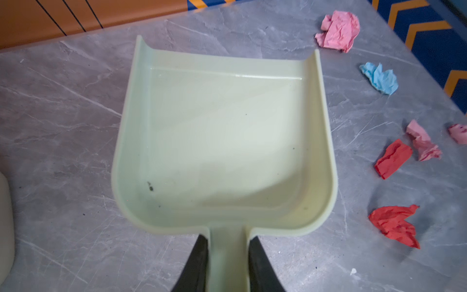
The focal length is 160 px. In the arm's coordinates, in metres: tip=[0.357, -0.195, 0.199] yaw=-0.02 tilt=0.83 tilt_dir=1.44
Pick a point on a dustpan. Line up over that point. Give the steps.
Dustpan: pixel (224, 166)
Going straight down, the gripper lands at: (226, 237)
Gap right in the image ~ -0.001 m
Gap up in the image ~ 0.040 m
Image right, in the arm's axes = (cos(yaw), sin(yaw)) = (cos(-0.02), sin(-0.02)) = (1.000, -0.020)
Image up, in the arm's axes = (-sin(yaw), cos(yaw)) = (0.020, 1.000)
Move = gap right * image right + gap up * image up = -0.001 * (1.000, -0.020) + 0.040 * (0.020, 1.000) = (0.000, 0.040) m
Goal = tip + move = (0.357, -0.195) + (0.000, 0.040) = (0.357, -0.155) m
Distance to move = sqrt(0.000**2 + 0.040**2) = 0.040 m
Lined up already (within 0.02 m)? 0.040 >= 0.02, so no
